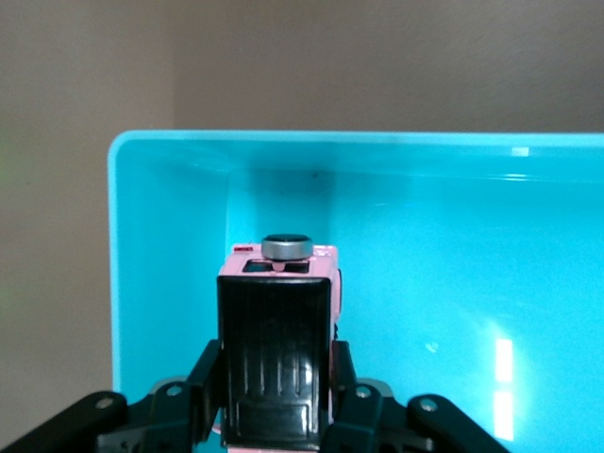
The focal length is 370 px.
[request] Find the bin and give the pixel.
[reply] (165, 151)
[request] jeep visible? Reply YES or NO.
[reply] YES
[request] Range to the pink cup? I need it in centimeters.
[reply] I can't tell, because I don't see any pink cup.
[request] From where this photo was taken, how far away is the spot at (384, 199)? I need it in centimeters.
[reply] 23 cm or so.
